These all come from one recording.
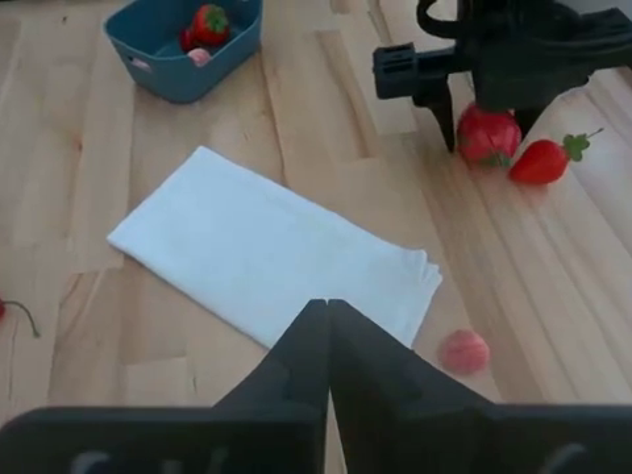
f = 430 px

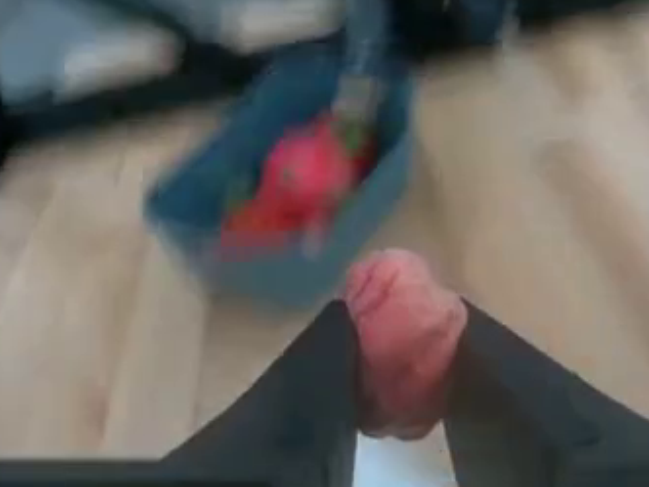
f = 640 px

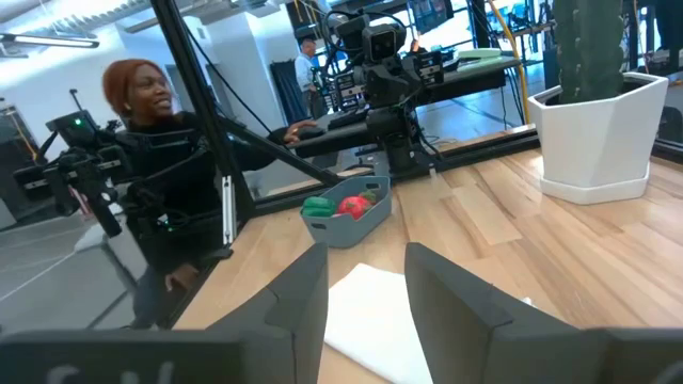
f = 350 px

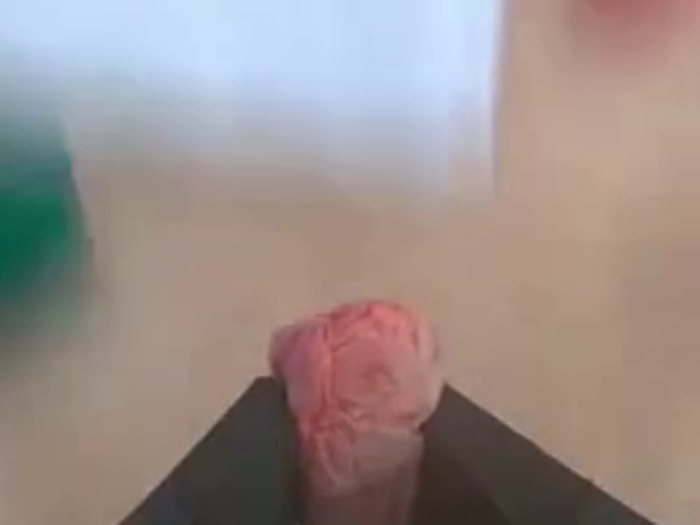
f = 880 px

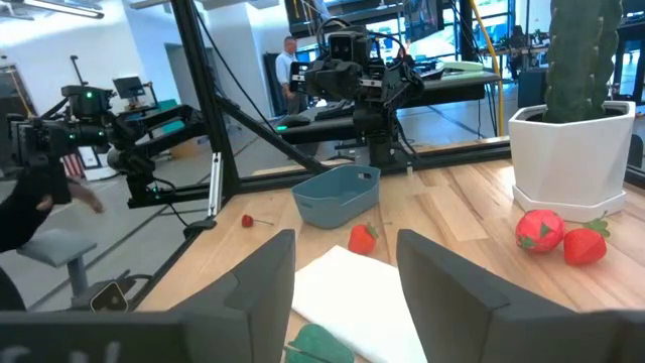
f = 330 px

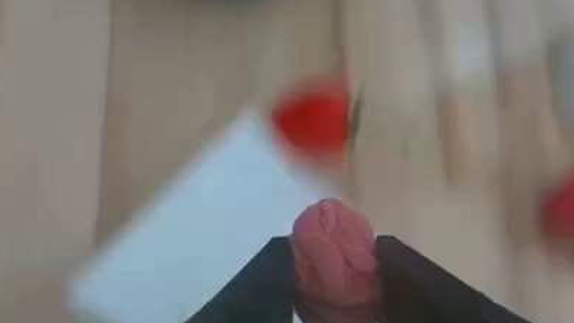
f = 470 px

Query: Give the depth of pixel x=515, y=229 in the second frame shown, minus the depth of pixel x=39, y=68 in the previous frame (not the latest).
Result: -3770 millimetres
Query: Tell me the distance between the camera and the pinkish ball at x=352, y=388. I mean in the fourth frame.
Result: 96 millimetres
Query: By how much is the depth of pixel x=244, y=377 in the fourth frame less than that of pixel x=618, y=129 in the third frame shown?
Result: 188 millimetres
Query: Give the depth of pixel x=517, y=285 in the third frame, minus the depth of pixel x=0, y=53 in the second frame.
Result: -195 millimetres
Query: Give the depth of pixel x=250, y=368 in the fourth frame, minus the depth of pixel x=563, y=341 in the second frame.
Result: -90 millimetres
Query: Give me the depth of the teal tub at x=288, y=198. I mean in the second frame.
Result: 348 millimetres
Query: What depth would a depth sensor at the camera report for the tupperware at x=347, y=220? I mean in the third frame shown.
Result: 510 millimetres
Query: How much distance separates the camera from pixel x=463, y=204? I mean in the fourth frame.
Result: 214 millimetres
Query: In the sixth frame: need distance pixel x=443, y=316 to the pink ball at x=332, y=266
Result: 30 millimetres
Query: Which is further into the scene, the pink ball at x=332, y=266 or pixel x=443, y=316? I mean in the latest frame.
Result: the pink ball at x=332, y=266
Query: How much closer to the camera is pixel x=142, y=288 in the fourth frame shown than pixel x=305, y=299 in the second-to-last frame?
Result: 171 millimetres
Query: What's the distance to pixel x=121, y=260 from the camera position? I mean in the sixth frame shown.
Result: 201 millimetres
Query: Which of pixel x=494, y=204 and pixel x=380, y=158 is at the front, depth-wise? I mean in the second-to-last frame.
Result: pixel x=494, y=204
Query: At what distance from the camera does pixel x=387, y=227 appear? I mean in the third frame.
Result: 552 millimetres
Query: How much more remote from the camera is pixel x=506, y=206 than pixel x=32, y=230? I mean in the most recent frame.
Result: 134 millimetres
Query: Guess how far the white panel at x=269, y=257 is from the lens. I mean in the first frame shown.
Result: 326 millimetres
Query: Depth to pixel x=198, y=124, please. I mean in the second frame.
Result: 527 millimetres
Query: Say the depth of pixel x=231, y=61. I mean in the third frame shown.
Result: 4690 millimetres
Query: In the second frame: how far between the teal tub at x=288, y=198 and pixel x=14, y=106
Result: 330 millimetres
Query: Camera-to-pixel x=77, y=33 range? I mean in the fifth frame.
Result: 4149 millimetres
